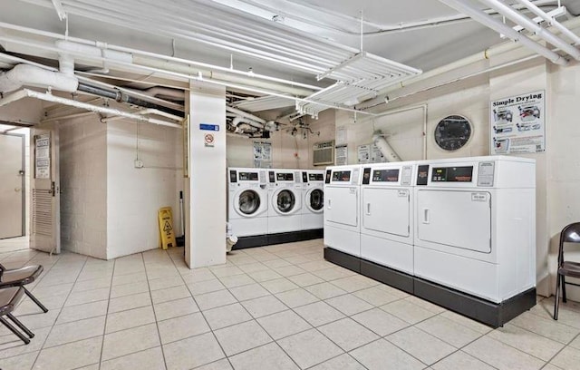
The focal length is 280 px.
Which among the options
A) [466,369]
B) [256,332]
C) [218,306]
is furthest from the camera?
[218,306]

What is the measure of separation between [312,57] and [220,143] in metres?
1.95

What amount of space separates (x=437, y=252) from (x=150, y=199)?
452 cm

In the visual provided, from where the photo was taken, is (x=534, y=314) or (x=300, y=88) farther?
(x=300, y=88)

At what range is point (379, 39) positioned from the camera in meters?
3.19

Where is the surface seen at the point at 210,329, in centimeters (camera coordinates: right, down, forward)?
(-66, 121, 232)

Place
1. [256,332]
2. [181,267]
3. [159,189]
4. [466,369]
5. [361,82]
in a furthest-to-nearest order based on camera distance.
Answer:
1. [159,189]
2. [181,267]
3. [361,82]
4. [256,332]
5. [466,369]

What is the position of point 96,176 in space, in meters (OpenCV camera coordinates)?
(-3.12, -0.14, 4.48)

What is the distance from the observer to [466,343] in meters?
2.12

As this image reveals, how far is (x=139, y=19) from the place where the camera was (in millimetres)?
2047

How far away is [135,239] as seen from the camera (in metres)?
4.70

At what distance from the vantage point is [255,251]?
477 centimetres

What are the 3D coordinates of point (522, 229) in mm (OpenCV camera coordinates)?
(2153, 415, 2572)

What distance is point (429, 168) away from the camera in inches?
114

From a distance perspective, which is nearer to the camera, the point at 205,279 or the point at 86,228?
the point at 205,279

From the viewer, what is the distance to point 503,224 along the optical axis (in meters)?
2.38

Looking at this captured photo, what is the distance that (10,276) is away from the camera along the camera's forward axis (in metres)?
2.49

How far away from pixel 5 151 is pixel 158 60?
5198 mm

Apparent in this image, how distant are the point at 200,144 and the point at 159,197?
182cm

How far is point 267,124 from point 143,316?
4.32 meters

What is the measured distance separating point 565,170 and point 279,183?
3.87 meters

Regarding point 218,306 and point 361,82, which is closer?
point 218,306

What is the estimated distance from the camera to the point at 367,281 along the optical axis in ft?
11.2
